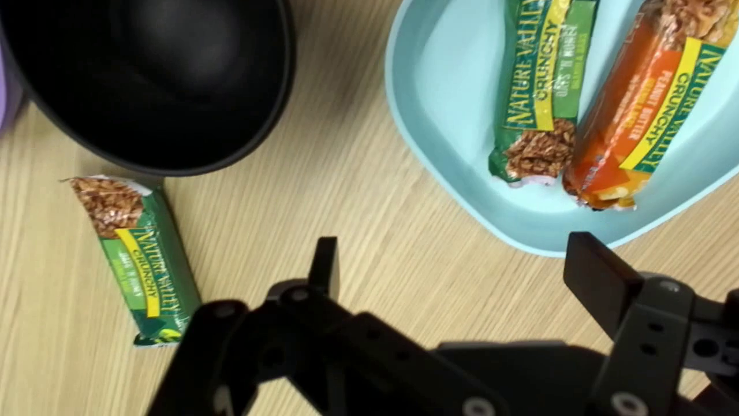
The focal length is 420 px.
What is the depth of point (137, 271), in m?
0.273
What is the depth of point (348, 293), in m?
0.300
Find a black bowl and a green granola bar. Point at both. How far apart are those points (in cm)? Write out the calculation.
Black bowl: at (161, 86), depth ≈ 22.1 cm
Green granola bar: at (542, 86), depth ≈ 22.0 cm
Gap in the image plane ≈ 19.8 cm
Depth gap = 22.1 − 22.0 = 0.1 cm
Straight-line distance = √(gap in the image plane² + depth gap²) = √(19.8² + 0.1²) = 19.8 cm
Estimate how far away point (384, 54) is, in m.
0.230
